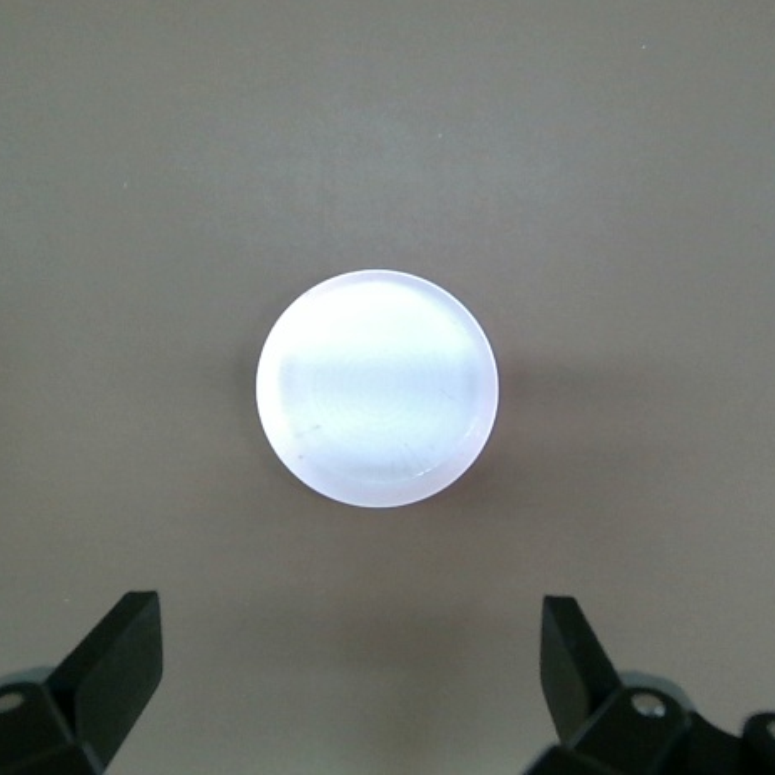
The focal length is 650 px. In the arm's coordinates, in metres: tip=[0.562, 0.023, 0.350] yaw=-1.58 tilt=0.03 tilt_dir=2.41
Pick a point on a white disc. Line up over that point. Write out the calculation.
White disc: at (375, 380)
Where the gripper would land: (392, 389)
Error right in the image ≈ -0.013 m
Error up in the image ≈ 0.007 m
Image right, in the arm's axes = (cos(yaw), sin(yaw)) = (cos(-1.58), sin(-1.58)) = (-0.009, -1.000)
Image up, in the arm's axes = (-sin(yaw), cos(yaw)) = (1.000, -0.009)
Move = error right · image right + error up · image up = -0.013 · (-0.009, -1.000) + 0.007 · (1.000, -0.009) = (0.007, 0.013) m
Target = tip + move = (0.562, 0.023) + (0.007, 0.013) = (0.569, 0.036) m
Length of the move = √(0.007² + 0.013²) = 0.015 m
Already lined up (within 0.02 m)? 0.015 < 0.02, so yes
